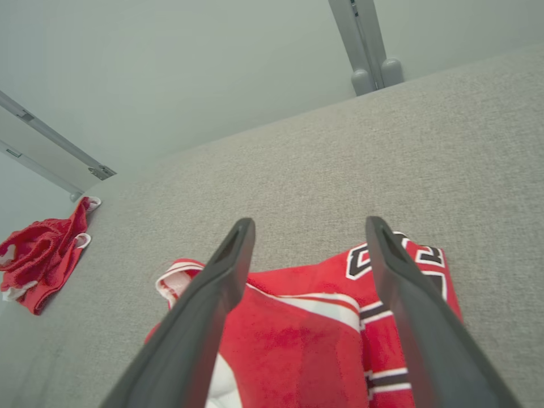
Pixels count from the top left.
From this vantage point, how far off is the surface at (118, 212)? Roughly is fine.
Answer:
45 cm
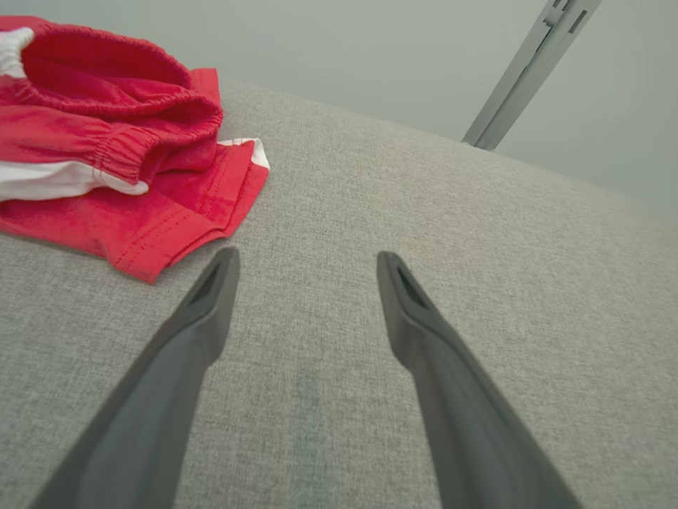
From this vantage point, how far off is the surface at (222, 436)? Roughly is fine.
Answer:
12 cm
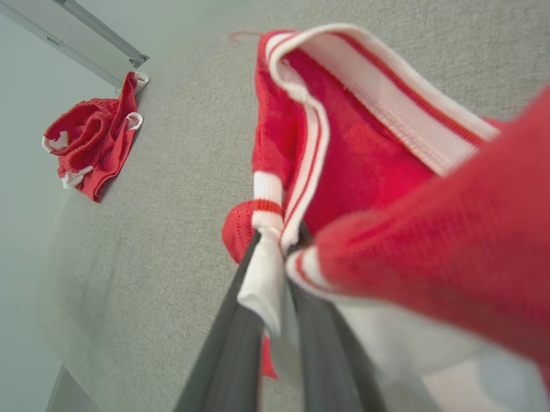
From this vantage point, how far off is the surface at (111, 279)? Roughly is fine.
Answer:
31 cm
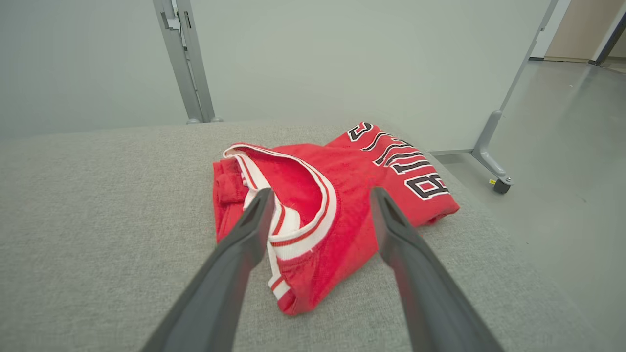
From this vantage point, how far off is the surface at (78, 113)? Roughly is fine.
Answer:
60 cm
